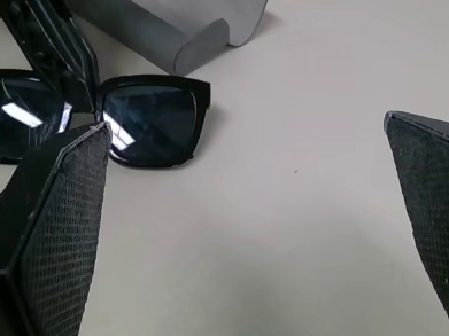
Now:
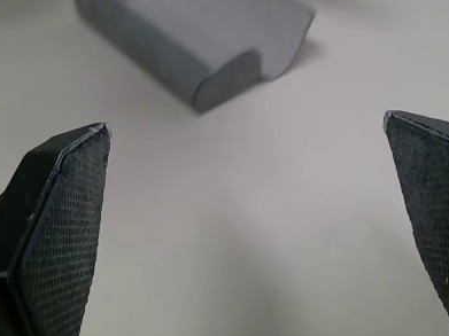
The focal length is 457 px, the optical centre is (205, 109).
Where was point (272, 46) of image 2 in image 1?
[236, 18]
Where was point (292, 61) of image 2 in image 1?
[255, 30]
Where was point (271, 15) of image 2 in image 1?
out of view
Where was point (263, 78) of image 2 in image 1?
[231, 46]
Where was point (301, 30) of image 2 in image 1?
[261, 3]
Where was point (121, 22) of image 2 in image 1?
[100, 1]
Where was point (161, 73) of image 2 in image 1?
[141, 45]
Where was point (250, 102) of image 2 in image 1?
[222, 67]
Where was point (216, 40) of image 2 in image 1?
[186, 15]
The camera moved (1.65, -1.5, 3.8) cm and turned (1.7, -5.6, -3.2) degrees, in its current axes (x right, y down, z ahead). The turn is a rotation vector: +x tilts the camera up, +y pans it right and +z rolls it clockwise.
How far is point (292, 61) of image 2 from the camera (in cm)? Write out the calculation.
Same point in image 1: (255, 30)
Lens distortion: small
Corrected for the turn = (255, 30) rotated by (-1.7, 5.6, 3.2) degrees = (305, 47)
Parallax in y = 47 - 61 = -14 px
Pixels from centre = 47 - 109 = -62 px
Depth = (focal length × move down - pixels from centre × move ahead) / parallax = (457 × (-1.5) - (-62) × 3.8) / (-14) = (-685.5 - (-235.6)) / (-14) = -449.9 / (-14) = 32.1 cm
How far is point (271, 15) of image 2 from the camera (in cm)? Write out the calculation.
Same point in image 1: out of view, so can't triangulate
Depth ≈ 35.0 cm
